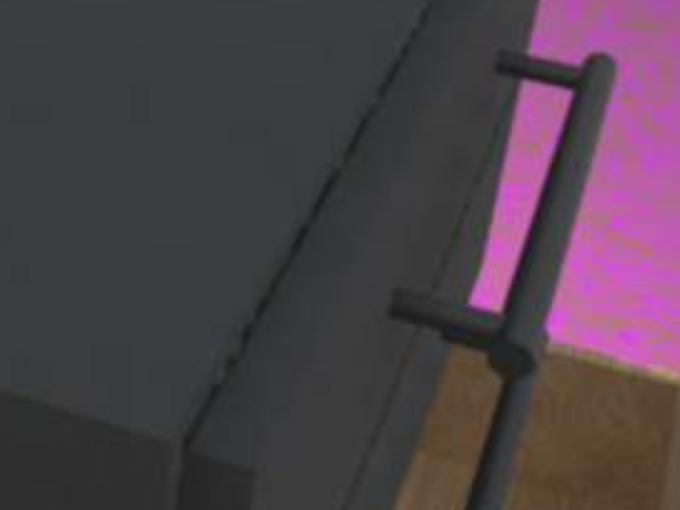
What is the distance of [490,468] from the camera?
0.45 metres

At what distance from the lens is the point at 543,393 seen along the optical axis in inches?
25.33

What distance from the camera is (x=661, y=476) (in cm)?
59.6

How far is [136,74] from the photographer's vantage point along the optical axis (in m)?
0.30

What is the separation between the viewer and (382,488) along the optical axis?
441 mm

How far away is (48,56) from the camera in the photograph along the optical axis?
0.31 metres
